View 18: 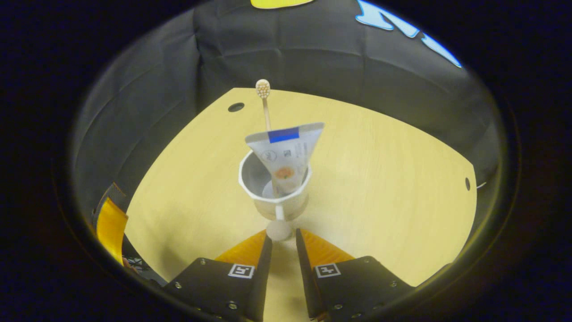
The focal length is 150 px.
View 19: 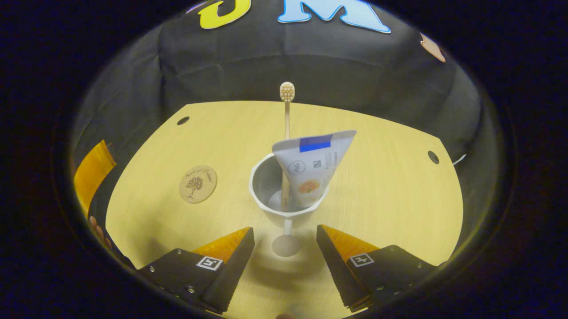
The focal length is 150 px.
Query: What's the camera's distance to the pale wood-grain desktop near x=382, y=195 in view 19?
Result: ~214 mm
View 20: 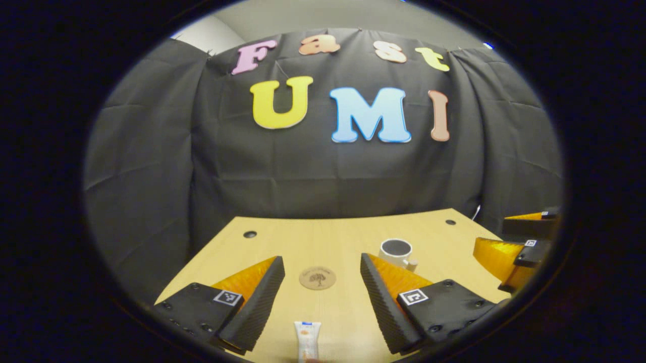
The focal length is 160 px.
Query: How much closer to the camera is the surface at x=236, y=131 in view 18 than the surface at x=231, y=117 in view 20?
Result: 428 mm
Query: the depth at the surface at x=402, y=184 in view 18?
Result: ~221 mm
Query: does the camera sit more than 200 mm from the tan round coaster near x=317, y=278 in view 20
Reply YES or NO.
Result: YES
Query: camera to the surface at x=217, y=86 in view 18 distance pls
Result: ~564 mm
